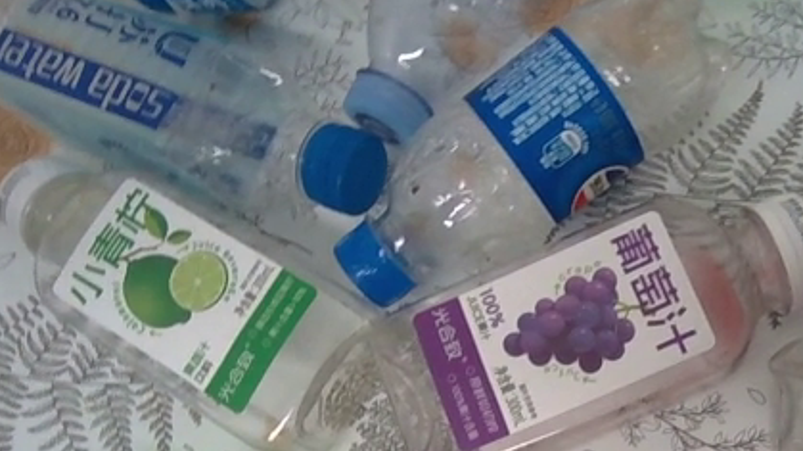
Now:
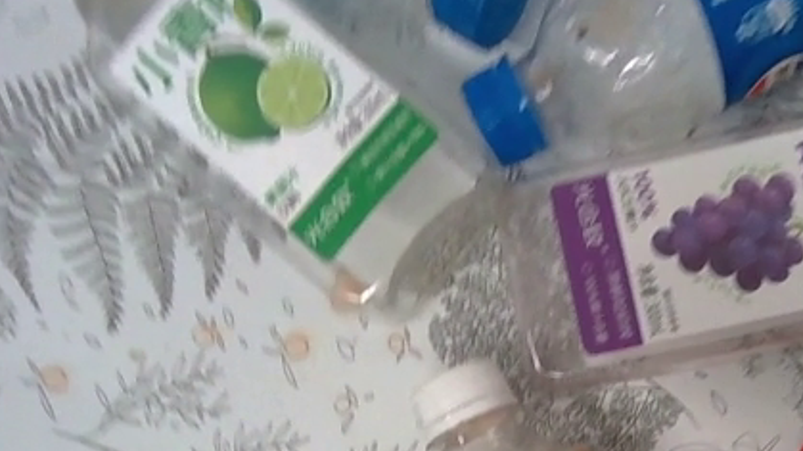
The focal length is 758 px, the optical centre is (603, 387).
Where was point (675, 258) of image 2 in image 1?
[525, 355]
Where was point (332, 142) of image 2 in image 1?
[233, 315]
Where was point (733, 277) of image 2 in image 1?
[576, 362]
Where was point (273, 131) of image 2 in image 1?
[185, 315]
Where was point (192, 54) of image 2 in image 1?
[116, 268]
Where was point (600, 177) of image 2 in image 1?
[453, 301]
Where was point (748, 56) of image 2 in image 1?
[557, 179]
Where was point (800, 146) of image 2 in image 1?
[614, 242]
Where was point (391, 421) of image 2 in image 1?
out of view
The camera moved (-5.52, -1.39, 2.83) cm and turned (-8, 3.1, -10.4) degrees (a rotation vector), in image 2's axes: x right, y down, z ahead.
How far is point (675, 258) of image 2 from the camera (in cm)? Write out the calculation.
Same point in image 1: (525, 355)
Lens distortion: small
Without the rotation = (525, 355) rotated by (8, -3.1, 10.4) degrees = (499, 230)
Parallax in x = 499 − 675 = -176 px
Pixels from centre = 499 − 603 = -104 px
Depth = (focal length × move right − pixels from centre × move ahead) ÷ parallax = (758 × (-5.52) − (-104) × 2.83) ÷ (-176) = (-4184.16 − (-294.32)) ÷ (-176) = -3889.84 ÷ (-176) = 22.1 cm
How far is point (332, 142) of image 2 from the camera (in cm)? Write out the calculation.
Same point in image 1: (233, 315)
Lens distortion: small
Without the rotation = (233, 315) rotated by (8, -3.1, 10.4) degrees = (199, 129)
Parallax in x = 199 − 332 = -133 px
Pixels from centre = 199 − 603 = -404 px
Depth = (focal length × move right − pixels from centre × move ahead) ÷ parallax = (758 × (-5.52) − (-404) × 2.83) ÷ (-133) = (-4184.16 − (-1143.32)) ÷ (-133) = -3040.84 ÷ (-133) = 22.9 cm
